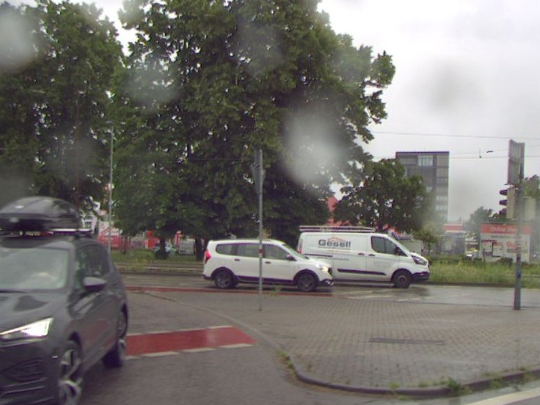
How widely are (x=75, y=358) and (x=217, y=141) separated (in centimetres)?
4449

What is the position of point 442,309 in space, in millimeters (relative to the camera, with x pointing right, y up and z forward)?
(4205, -2538, 18159)

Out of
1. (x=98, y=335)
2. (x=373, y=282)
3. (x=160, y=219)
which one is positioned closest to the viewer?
(x=98, y=335)

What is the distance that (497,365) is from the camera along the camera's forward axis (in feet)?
30.5

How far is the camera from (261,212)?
164ft

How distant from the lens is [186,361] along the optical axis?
9.38m

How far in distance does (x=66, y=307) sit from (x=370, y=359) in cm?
463

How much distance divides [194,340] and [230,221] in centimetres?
3753

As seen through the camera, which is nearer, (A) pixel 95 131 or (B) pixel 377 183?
(B) pixel 377 183

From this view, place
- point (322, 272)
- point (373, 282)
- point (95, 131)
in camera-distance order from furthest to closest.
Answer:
point (95, 131), point (373, 282), point (322, 272)

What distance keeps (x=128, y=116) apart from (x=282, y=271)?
34.1 m

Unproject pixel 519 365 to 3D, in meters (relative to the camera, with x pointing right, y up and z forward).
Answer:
(3.18, -2.01, 9.54)

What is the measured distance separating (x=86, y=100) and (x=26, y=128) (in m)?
6.39

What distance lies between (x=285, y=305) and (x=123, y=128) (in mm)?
38054

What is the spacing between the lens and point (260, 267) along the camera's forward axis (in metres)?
24.2

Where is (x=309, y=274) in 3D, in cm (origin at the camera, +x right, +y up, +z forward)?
(126, -229, 2393)

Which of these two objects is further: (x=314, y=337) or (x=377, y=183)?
(x=377, y=183)

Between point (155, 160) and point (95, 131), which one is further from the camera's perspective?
point (95, 131)

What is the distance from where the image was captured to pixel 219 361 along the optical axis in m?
9.49

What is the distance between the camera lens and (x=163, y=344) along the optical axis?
10946 mm

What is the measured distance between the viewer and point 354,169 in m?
59.5

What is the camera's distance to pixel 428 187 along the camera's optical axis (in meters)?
61.1

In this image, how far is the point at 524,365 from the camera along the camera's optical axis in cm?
942
